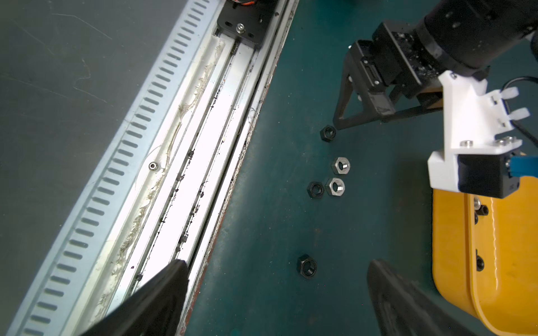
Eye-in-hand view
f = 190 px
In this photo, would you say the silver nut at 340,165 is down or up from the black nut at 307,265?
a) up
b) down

a)

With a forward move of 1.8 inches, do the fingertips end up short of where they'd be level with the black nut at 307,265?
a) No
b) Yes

b)

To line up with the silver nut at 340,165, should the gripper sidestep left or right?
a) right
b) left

a)

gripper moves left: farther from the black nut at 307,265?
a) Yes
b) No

a)

